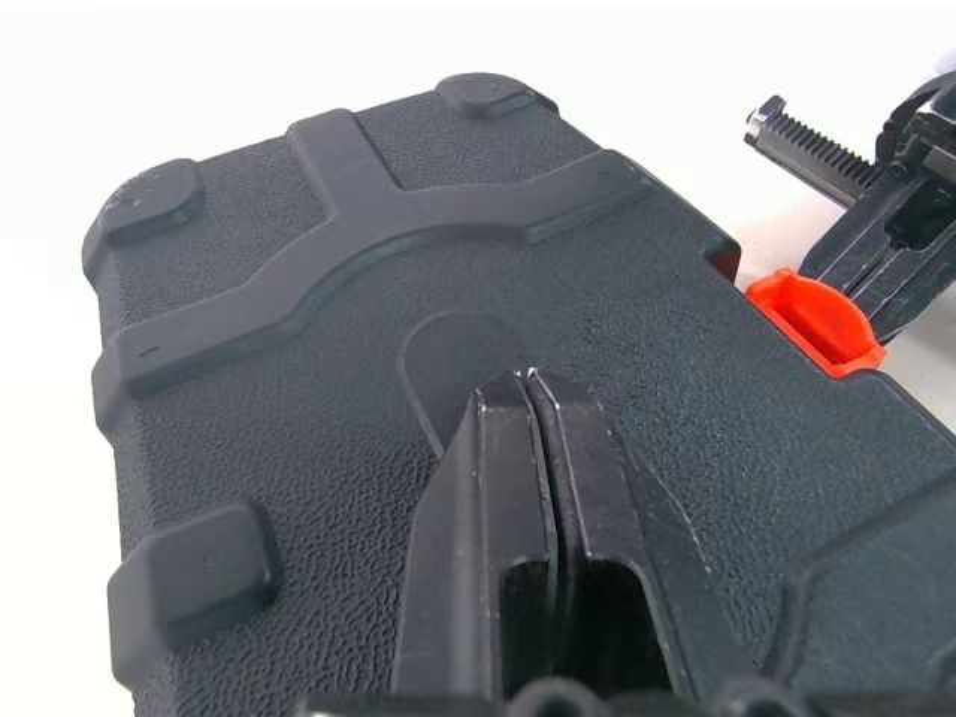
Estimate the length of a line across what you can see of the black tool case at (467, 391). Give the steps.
Actual span ≈ 15.8 cm
Opposite edges: (96, 404), (886, 377)
Span in the image = √((886 − 96)² + (404 − 377)²) = 790 px
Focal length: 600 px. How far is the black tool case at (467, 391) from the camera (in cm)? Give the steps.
Depth = focal length × actual span / span in the image = 600 × 15.8 / 790 = 12.0 cm
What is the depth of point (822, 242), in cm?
14.9
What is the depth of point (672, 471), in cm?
10.4
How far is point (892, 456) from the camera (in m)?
0.10
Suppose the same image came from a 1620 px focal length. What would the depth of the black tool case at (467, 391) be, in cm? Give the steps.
Depth = focal length × actual span / span in the image = 1620 × 15.8 / 790 = 32.4 cm
